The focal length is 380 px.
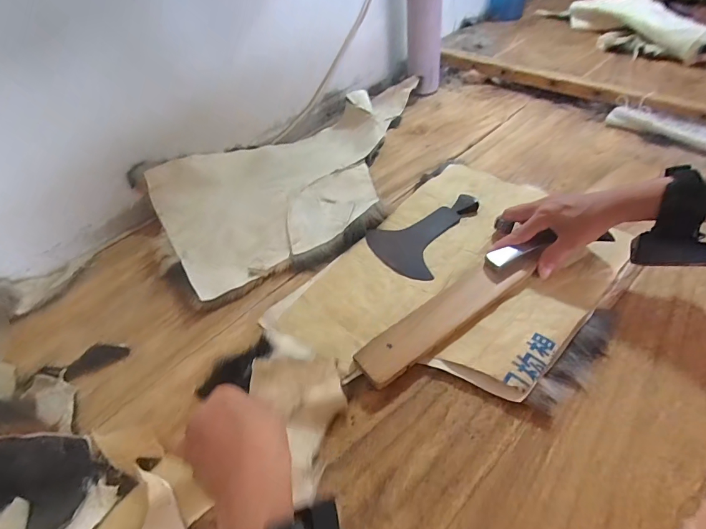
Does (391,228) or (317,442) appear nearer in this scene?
(317,442)

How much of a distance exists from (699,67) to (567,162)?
1.179ft

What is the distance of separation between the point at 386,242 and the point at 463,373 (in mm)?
203

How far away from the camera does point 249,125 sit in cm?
67.7

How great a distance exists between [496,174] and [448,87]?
35.3cm

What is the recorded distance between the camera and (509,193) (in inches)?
21.68

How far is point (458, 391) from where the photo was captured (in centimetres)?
37.2

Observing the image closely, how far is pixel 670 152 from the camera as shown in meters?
0.59

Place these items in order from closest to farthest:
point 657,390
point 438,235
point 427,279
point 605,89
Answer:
point 657,390, point 427,279, point 438,235, point 605,89

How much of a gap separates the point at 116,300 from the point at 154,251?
82 millimetres

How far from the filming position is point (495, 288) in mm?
431

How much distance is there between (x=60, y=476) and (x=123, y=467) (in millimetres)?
52

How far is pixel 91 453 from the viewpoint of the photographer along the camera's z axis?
13.38 inches

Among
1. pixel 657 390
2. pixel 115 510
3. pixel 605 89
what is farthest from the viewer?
pixel 605 89

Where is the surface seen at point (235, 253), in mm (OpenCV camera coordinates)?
(-160, -15, 525)

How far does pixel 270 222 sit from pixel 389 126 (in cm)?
32.3

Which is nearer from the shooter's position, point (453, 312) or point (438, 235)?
point (453, 312)

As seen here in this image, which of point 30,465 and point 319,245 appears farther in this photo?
point 319,245

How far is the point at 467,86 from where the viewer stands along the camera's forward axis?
839 mm

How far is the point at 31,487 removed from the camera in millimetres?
329

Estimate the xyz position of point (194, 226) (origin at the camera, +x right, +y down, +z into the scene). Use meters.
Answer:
(-0.236, -0.056, 0.573)

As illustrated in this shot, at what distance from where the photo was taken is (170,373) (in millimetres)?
425

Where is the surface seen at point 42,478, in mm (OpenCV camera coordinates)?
(-267, 184, 331)
